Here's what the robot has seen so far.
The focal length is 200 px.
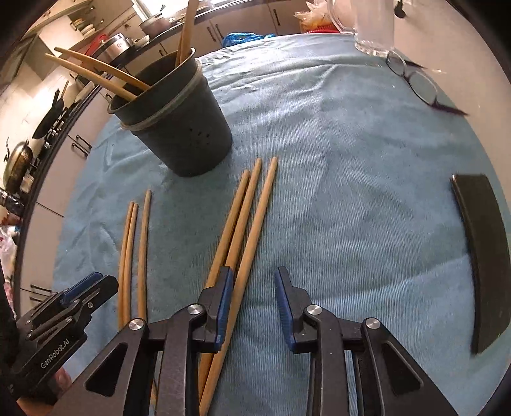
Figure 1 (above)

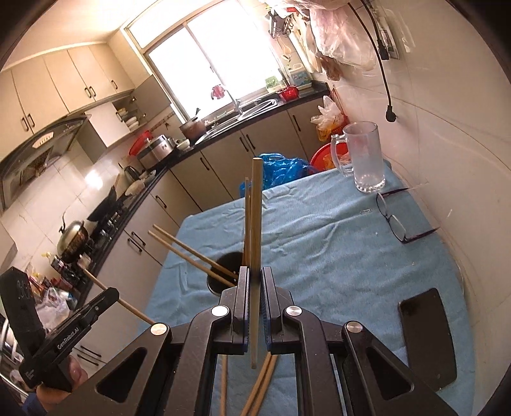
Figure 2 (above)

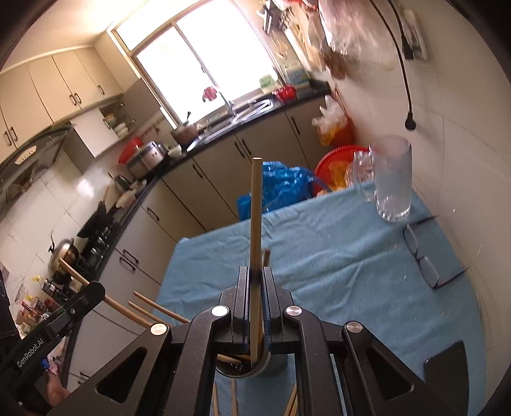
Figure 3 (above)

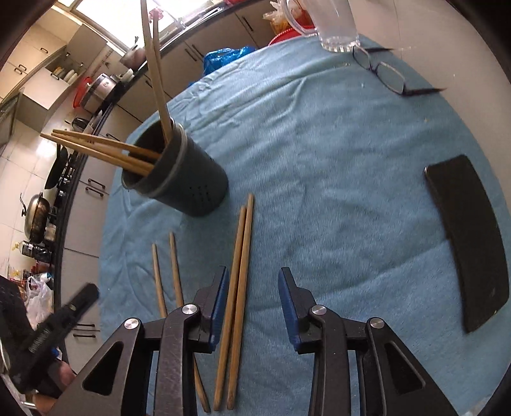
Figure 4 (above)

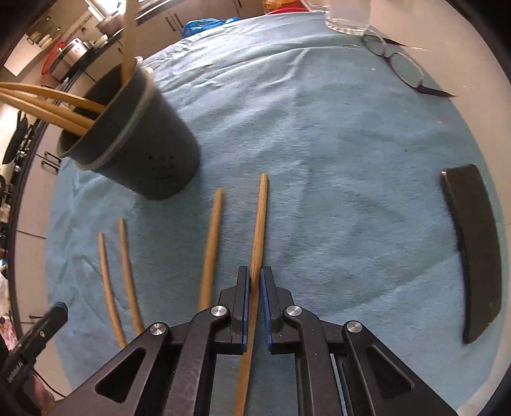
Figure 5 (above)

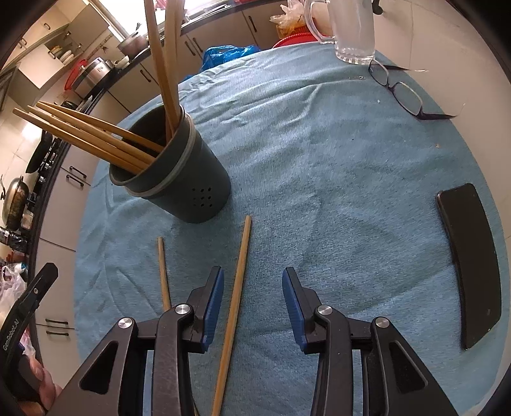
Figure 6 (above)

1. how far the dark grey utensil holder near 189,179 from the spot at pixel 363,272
About 15.8 cm.
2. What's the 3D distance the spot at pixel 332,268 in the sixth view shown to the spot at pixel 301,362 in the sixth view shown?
About 8.2 cm.
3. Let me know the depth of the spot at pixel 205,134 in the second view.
About 164.1 cm.
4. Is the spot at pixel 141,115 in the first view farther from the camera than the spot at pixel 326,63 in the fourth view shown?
No.
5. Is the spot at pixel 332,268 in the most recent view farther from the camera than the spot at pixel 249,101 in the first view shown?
No.
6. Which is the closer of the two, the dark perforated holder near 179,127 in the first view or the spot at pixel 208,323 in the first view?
The spot at pixel 208,323 in the first view.
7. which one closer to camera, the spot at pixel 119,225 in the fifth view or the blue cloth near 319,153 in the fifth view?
The blue cloth near 319,153 in the fifth view.
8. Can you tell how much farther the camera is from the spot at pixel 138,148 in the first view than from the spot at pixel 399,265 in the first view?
About 13.4 cm.
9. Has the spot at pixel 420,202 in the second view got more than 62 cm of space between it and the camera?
No.
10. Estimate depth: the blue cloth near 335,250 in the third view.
About 34.6 cm.
